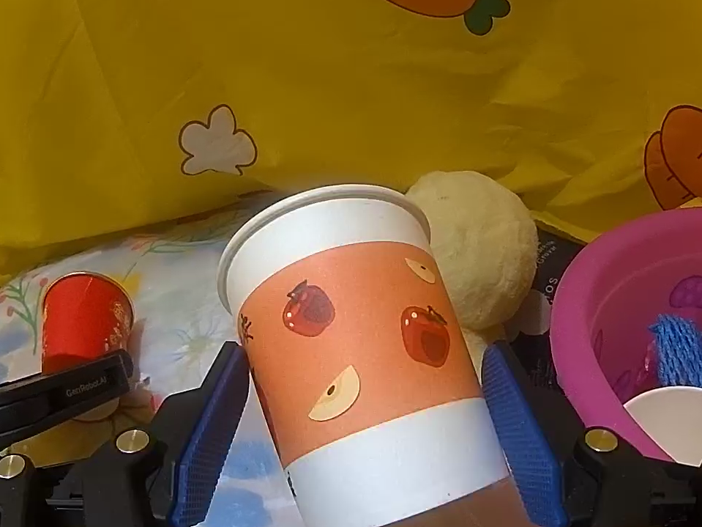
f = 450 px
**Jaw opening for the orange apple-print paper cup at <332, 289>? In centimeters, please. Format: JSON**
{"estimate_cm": 5.2}

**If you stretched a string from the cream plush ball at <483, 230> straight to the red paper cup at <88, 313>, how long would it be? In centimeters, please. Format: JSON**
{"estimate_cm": 29.0}

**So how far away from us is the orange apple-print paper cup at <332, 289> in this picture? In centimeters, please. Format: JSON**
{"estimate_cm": 10.4}

